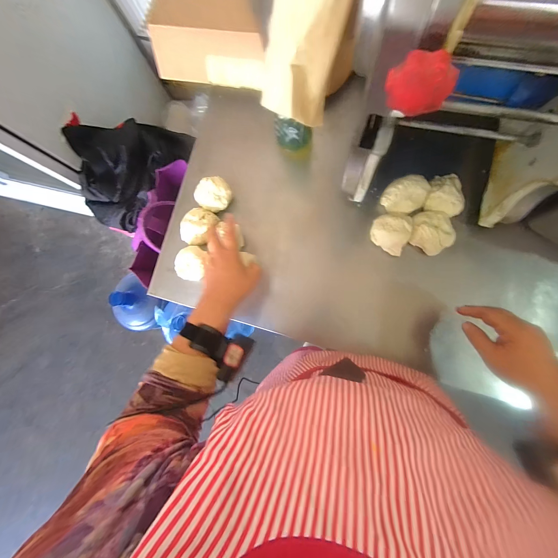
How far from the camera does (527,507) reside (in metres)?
0.250

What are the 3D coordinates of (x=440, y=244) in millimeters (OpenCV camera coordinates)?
(274, -58, 439)

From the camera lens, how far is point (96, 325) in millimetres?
1433

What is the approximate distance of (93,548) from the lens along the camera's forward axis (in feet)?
0.458

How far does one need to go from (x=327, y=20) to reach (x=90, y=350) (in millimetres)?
1745

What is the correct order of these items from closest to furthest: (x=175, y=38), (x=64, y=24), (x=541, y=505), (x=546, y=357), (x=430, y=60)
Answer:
(x=430, y=60) < (x=541, y=505) < (x=546, y=357) < (x=175, y=38) < (x=64, y=24)

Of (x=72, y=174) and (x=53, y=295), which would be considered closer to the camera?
(x=72, y=174)

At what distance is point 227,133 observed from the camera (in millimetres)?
541

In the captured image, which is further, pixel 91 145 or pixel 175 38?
pixel 91 145

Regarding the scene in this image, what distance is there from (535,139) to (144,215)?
2.327 ft

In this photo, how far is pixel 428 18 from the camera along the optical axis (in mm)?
170

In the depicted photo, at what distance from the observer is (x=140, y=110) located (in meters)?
0.998

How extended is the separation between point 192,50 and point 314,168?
322mm

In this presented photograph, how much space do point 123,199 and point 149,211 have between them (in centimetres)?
30.1

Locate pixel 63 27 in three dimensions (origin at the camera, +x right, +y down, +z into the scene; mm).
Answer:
(-612, -714, 736)

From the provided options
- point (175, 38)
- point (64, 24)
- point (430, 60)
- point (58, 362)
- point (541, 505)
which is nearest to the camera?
point (430, 60)

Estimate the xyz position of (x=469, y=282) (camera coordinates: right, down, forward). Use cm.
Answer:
(35.6, 0.6, 48.4)

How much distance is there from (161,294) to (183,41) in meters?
0.489

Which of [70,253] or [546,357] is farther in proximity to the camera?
[70,253]

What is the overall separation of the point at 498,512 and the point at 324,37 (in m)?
0.490

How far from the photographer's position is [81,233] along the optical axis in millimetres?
1492

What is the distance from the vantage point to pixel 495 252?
0.474 metres

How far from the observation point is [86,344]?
4.710 feet
